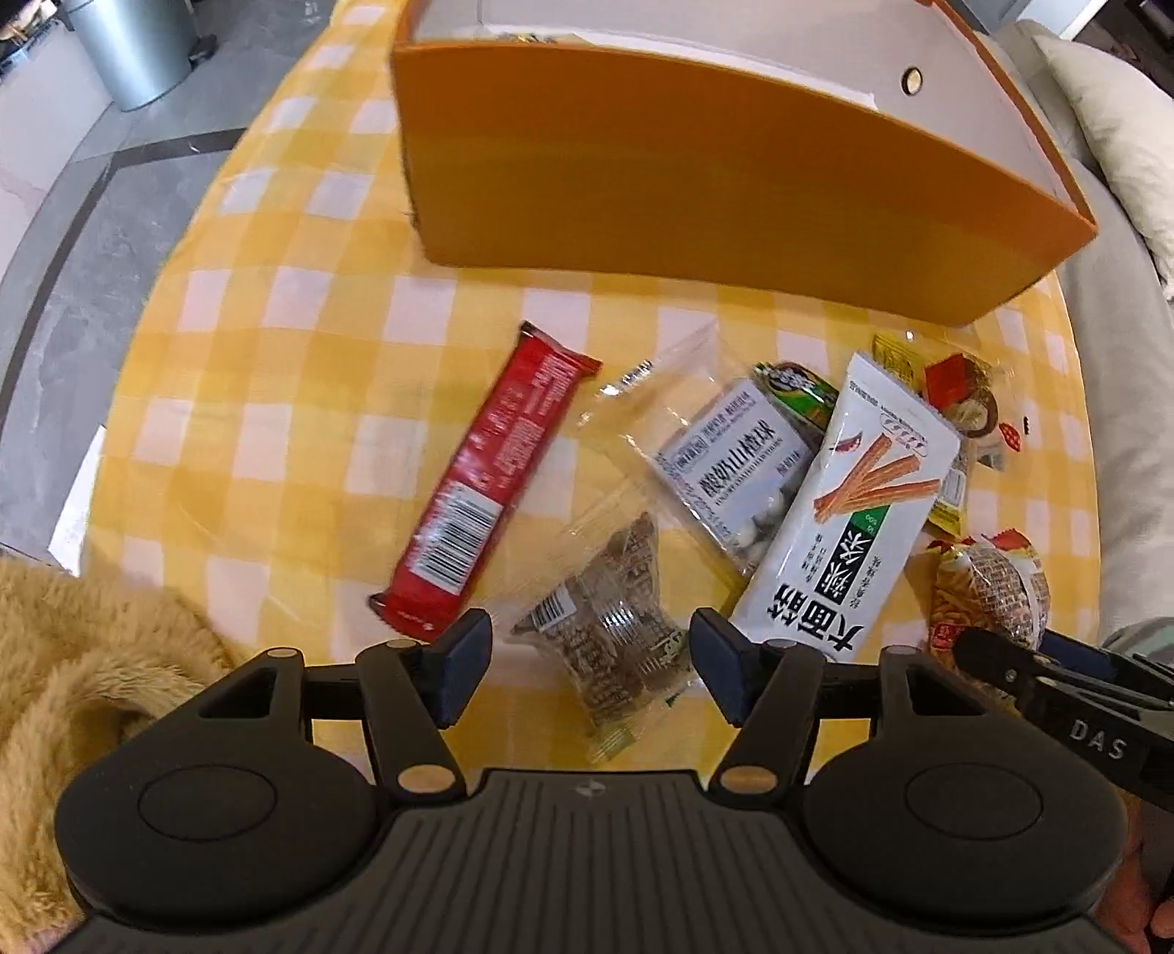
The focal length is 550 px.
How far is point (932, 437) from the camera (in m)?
0.189
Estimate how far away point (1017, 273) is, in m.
0.192
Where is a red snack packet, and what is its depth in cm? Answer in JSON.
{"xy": [478, 492], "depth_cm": 18.5}
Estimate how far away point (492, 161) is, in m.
0.155
